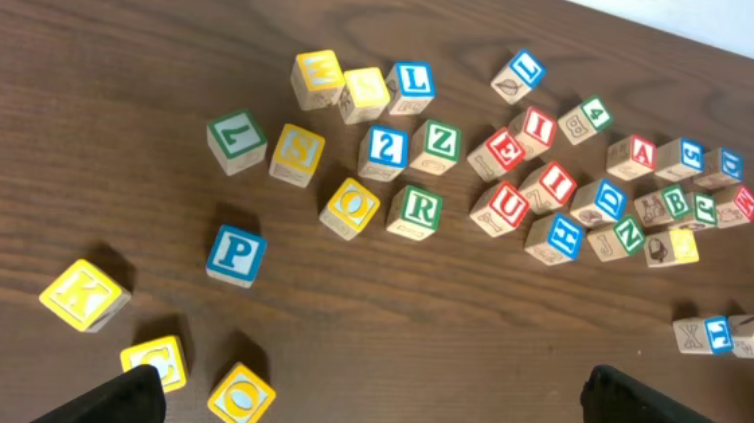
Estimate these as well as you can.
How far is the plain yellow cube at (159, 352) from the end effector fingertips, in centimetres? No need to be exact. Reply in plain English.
It's 20 cm.
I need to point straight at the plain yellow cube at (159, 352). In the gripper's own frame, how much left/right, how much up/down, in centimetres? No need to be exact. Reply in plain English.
Shift 12 cm left and 10 cm down.
